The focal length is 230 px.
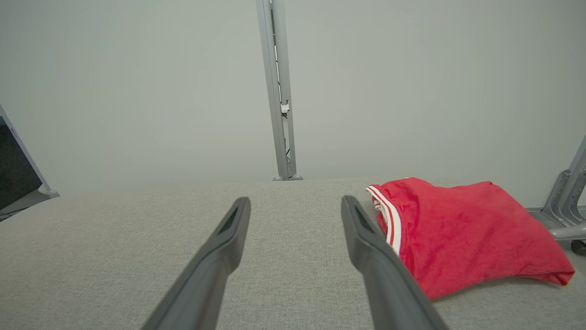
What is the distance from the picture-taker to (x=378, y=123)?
739mm

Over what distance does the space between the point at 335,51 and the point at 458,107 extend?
1.402 feet

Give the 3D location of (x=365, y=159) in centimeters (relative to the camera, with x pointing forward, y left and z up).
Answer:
(79.8, -26.0, 8.1)

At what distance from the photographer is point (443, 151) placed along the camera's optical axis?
763 mm

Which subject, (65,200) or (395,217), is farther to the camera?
(65,200)

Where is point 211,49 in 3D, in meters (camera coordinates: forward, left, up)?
(0.665, 0.238, 0.395)

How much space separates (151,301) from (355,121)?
0.694 m

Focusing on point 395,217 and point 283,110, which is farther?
point 283,110

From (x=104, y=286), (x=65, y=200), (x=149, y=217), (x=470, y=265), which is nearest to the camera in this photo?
(x=470, y=265)

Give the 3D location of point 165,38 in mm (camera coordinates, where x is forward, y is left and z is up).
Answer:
(658, 375, 425)

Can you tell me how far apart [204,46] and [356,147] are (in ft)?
1.870

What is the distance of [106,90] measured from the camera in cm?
73.0

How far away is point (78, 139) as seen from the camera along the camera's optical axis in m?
0.815

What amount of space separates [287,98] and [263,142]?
6.59 inches

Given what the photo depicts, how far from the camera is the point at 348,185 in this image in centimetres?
47.9

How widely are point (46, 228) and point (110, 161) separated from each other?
0.503 m

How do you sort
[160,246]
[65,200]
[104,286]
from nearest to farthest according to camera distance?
1. [104,286]
2. [160,246]
3. [65,200]

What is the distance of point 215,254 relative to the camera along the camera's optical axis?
76mm

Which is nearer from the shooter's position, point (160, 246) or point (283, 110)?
point (160, 246)

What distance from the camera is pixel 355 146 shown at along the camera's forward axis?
77.9 cm

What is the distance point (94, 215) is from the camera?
452 millimetres

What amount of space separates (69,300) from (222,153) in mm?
601

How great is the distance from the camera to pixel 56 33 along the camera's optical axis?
65.5 centimetres
